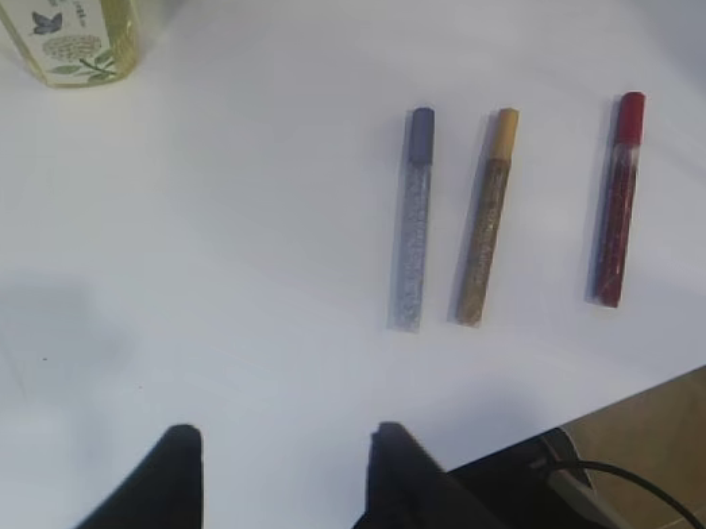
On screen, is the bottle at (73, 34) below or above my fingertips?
above

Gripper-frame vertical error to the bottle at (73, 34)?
up 7.4 centimetres

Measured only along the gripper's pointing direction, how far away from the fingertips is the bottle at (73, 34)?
~24.4 centimetres

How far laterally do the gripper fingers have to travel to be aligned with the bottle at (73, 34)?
left 10.1 centimetres

